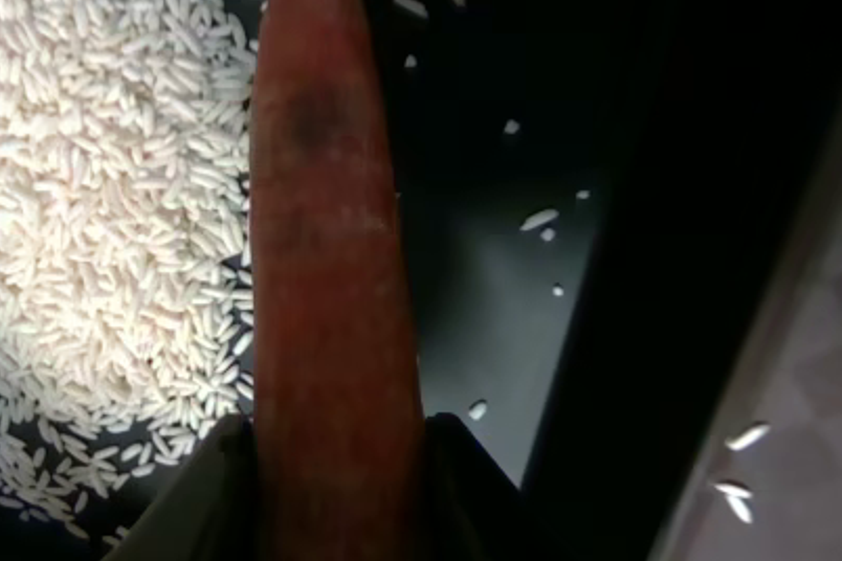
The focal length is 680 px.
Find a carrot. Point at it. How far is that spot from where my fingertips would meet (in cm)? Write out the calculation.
Where the fingertips would meet: at (323, 451), depth: about 9.5 cm
Carrot: at (336, 352), depth: about 7.8 cm
Ahead = object depth - fingertip depth = 7.8 - 9.5 = -1.7 cm
Right of the fingertips: about 0.2 cm
Down from the fingertips: about -1.7 cm
Distance = sqrt(ahead^2 + right^2 + down^2) = sqrt((-1.7)^2 + 0.2^2 + (-1.7)^2) = 2.4 cm
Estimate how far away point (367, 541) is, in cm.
7.4
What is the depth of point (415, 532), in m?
0.076
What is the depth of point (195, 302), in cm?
13.8
